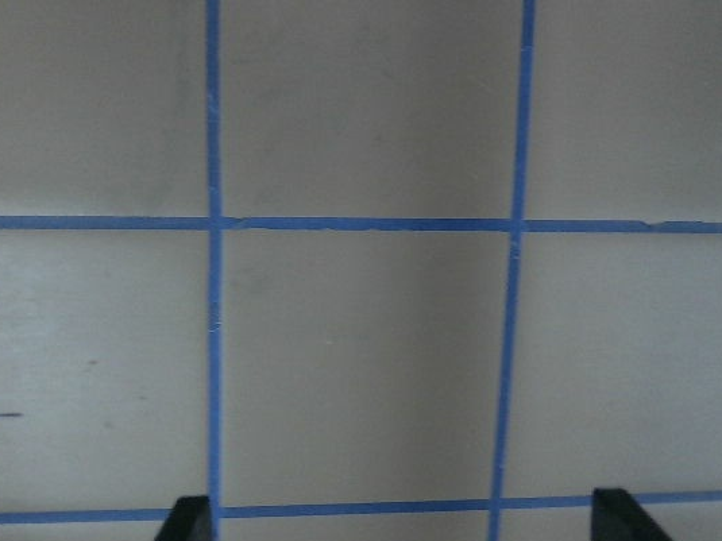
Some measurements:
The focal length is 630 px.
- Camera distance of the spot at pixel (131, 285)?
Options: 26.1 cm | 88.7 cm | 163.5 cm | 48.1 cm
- 48.1 cm
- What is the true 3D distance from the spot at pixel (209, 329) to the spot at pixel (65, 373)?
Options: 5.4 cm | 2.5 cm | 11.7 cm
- 11.7 cm
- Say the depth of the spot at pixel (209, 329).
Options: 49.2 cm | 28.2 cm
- 49.2 cm
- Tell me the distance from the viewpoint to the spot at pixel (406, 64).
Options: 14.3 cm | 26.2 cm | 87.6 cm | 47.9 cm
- 47.9 cm
